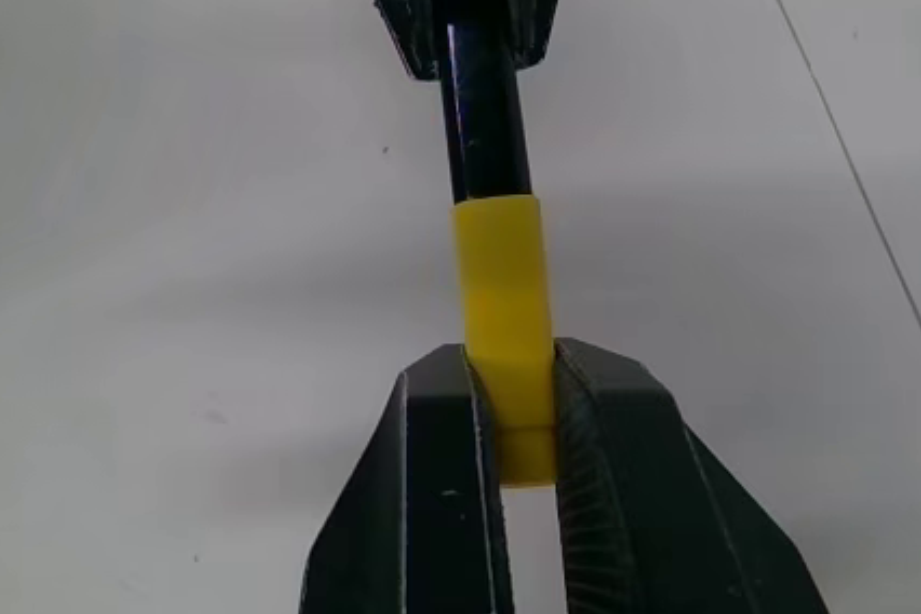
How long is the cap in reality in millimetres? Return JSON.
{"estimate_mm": 31}
